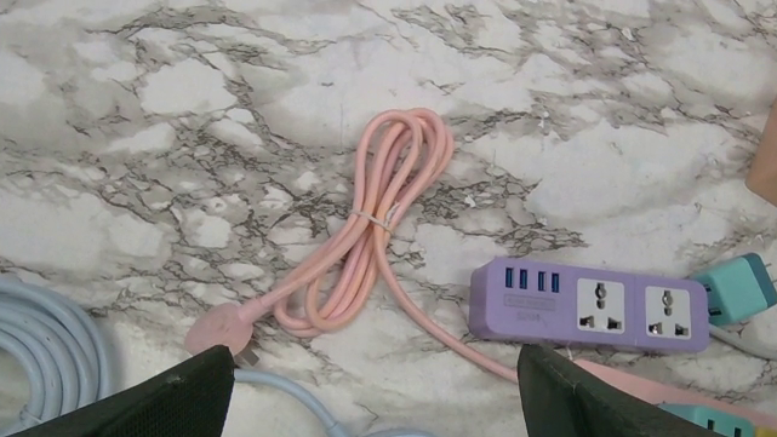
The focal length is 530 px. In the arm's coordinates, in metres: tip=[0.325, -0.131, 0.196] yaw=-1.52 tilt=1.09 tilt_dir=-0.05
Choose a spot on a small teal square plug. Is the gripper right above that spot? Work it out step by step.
Small teal square plug: at (737, 283)
Going straight down, the gripper lands at: (328, 380)
Offset right in the picture ≈ 0.282 m
Offset up in the picture ≈ 0.067 m
Picture right, in the arm's axes = (cos(yaw), sin(yaw)) = (cos(-1.52), sin(-1.52)) = (0.051, -0.999)
Picture up, in the arm's axes = (-sin(yaw), cos(yaw)) = (0.999, 0.051)
Move = offset right · picture right + offset up · picture up = 0.282 · (0.051, -0.999) + 0.067 · (0.999, 0.051) = (0.081, -0.278) m
Target = tip + move = (0.325, -0.131) + (0.081, -0.278) = (0.406, -0.409) m
Distance to move = √(0.081² + (-0.278)²) = 0.290 m
Lined up (within 0.02 m)? 0.290 ≥ 0.02, so no
